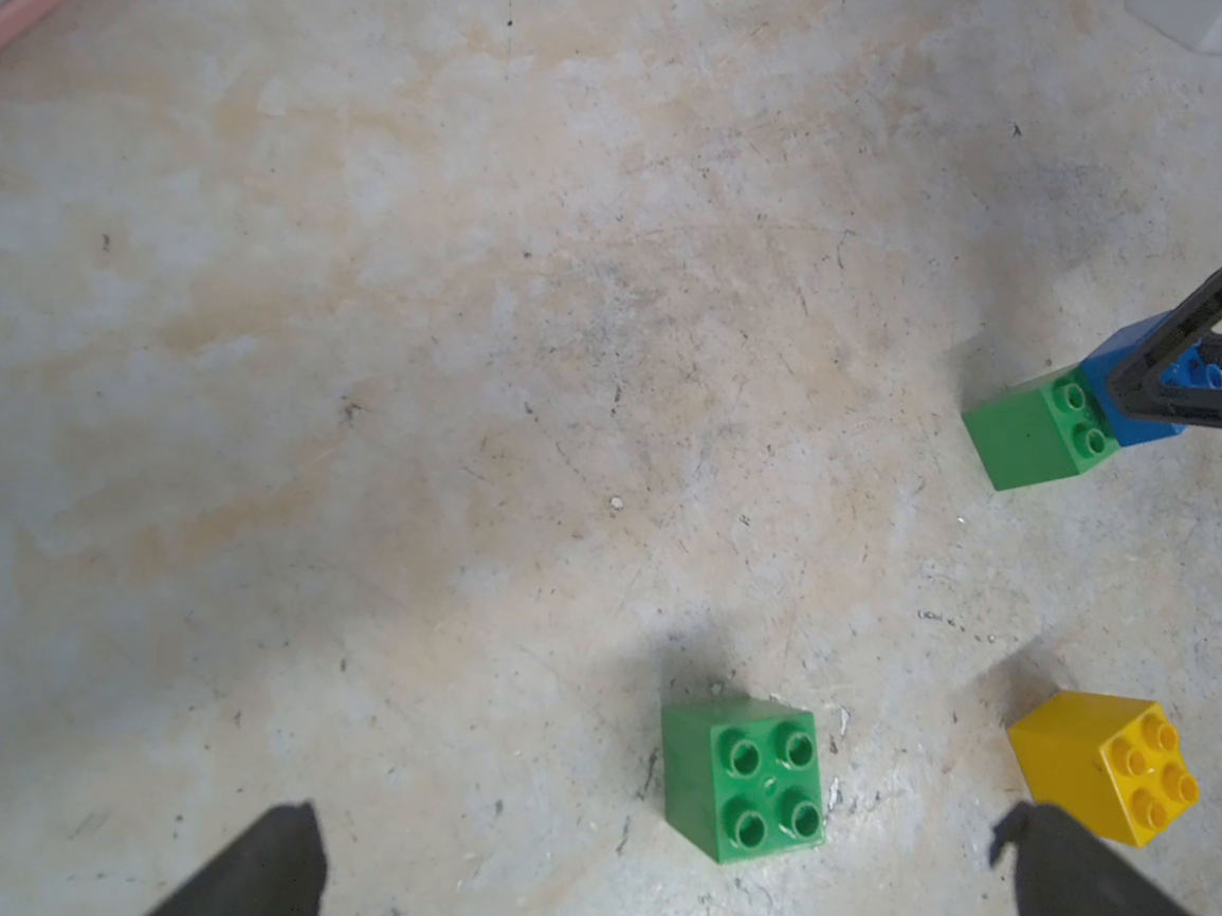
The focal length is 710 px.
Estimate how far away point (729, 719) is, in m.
0.191
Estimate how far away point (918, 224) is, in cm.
29.1
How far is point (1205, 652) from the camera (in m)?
0.297
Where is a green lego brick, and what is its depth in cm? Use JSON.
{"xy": [734, 746], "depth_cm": 18.1}
